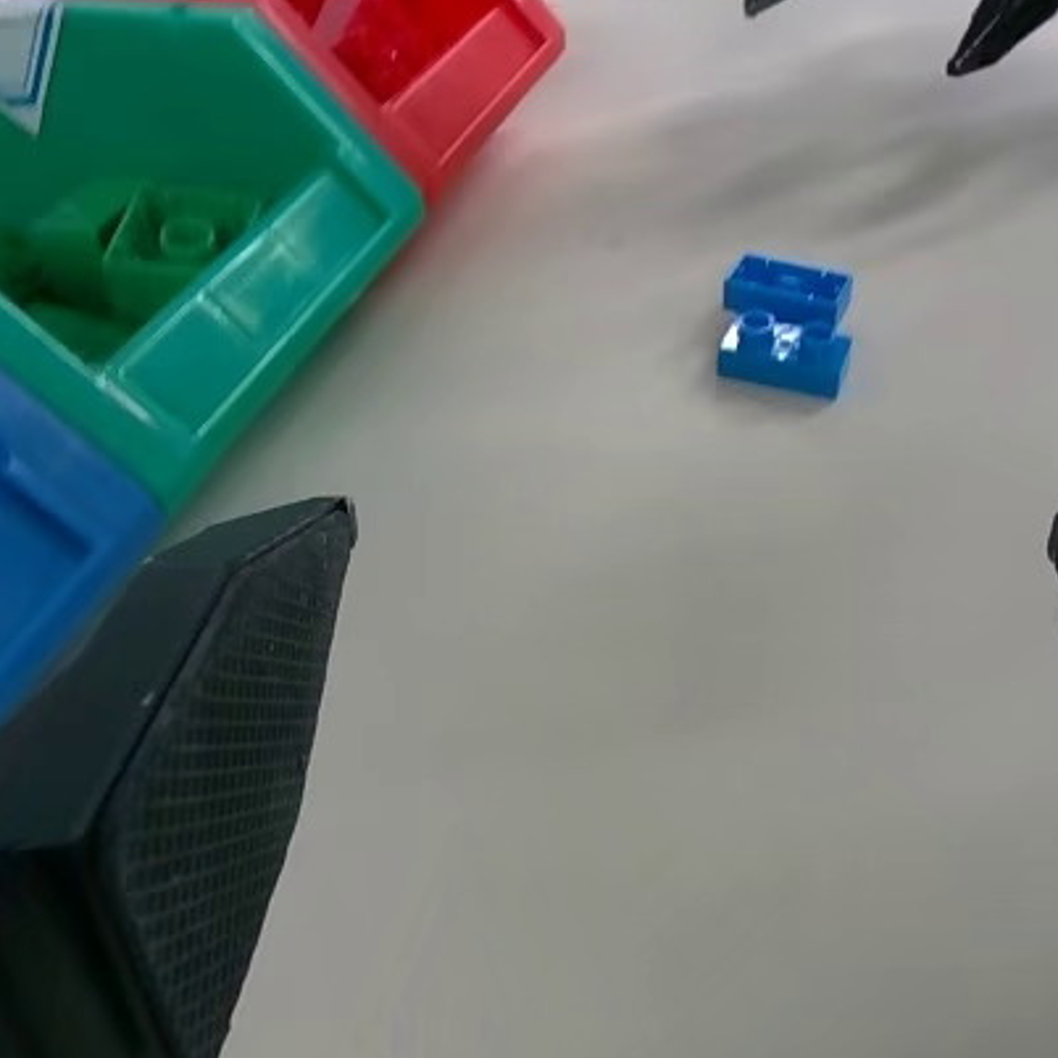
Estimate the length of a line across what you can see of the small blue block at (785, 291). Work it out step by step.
Actual size ≈ 3.1 cm
Endpoints: (728, 280), (847, 303)
Size in pixels = √((847 - 728)² + (303 - 280)²) = 121 px
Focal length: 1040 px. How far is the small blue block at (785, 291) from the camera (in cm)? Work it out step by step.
Distance from the camera = focal length × actual size / size in pixels = 1040 × 3.1 / 121 = 26.6 cm
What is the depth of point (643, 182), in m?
0.342
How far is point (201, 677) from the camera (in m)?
0.066
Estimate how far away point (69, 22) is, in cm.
25.9
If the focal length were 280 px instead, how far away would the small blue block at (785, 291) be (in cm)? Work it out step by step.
Distance from the camera = focal length × actual size / size in pixels = 280 × 3.1 / 121 = 7.2 cm
